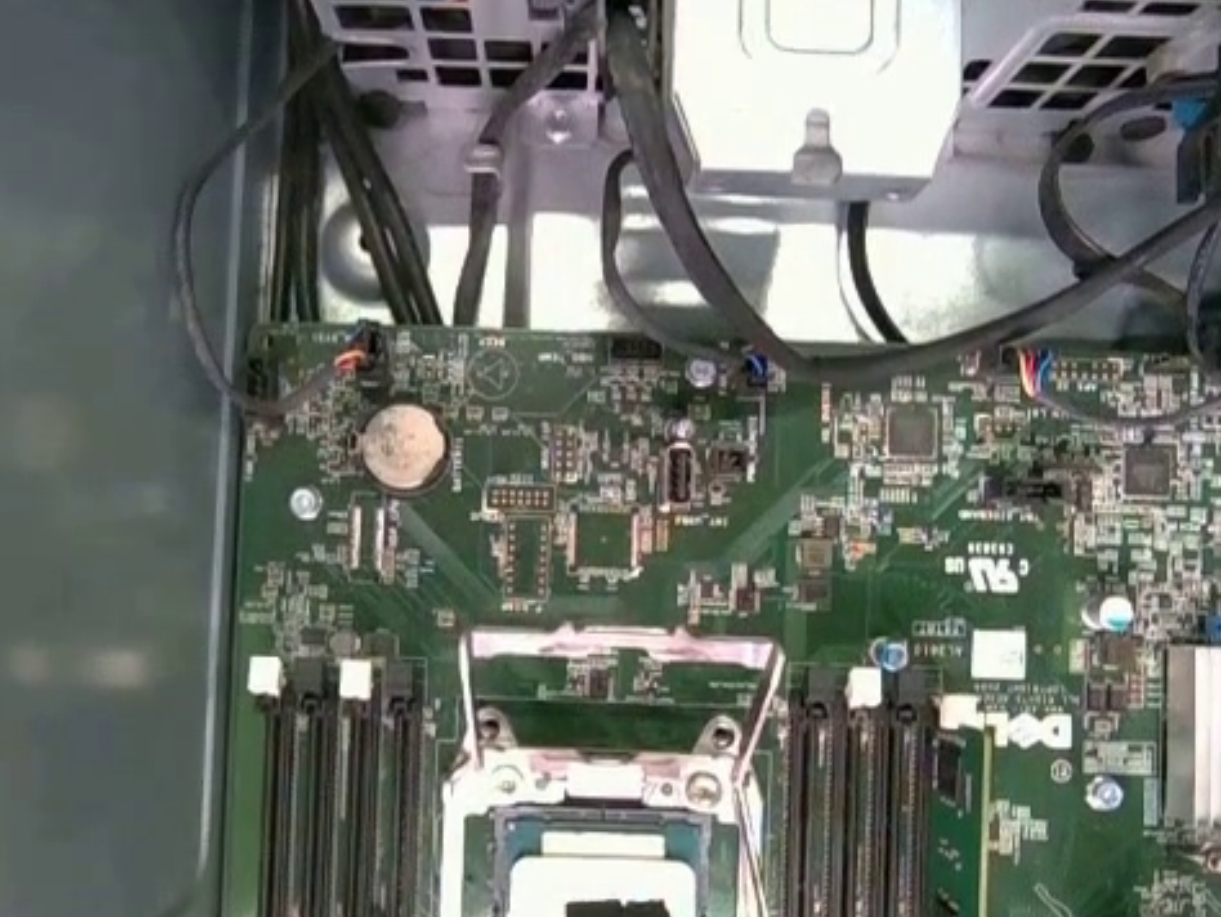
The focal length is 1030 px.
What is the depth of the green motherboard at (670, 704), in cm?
24.8
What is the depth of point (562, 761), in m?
0.24
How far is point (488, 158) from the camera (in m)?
0.26
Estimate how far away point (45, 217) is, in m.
0.16
